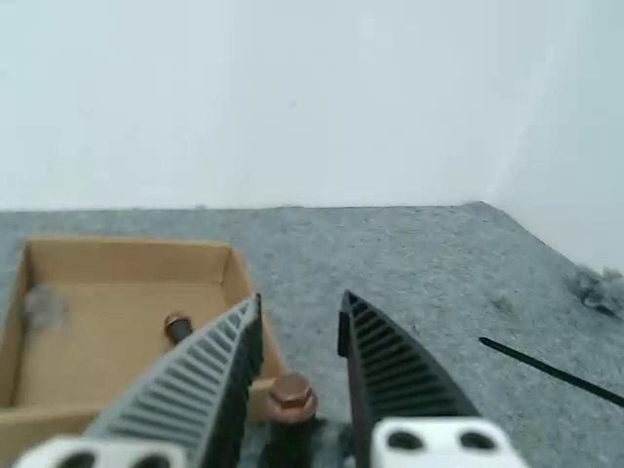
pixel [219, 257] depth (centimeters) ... 35.1
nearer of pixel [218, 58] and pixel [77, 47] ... pixel [77, 47]
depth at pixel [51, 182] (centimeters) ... 41.0
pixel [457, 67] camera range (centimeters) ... 53.6
